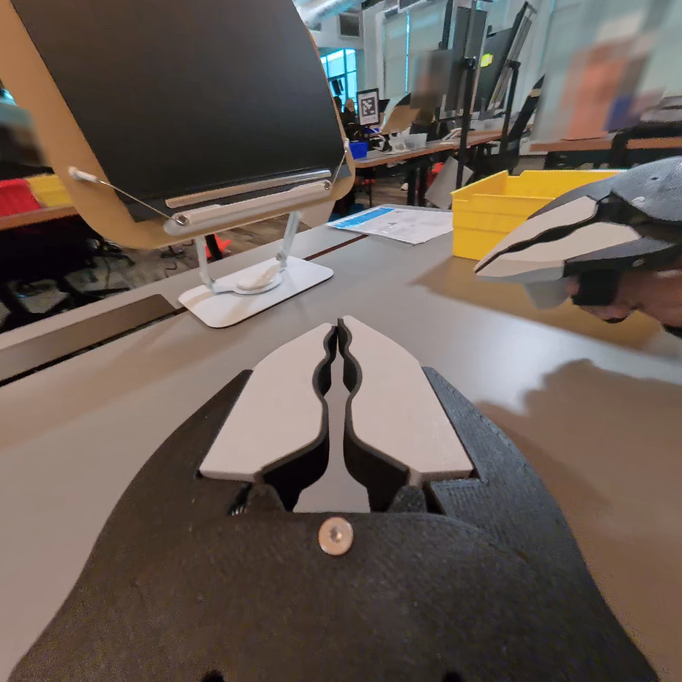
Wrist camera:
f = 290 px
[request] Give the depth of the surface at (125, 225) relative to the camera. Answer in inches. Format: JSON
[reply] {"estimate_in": 11.1}
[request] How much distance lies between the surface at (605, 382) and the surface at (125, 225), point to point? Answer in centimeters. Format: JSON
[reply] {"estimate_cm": 46.8}
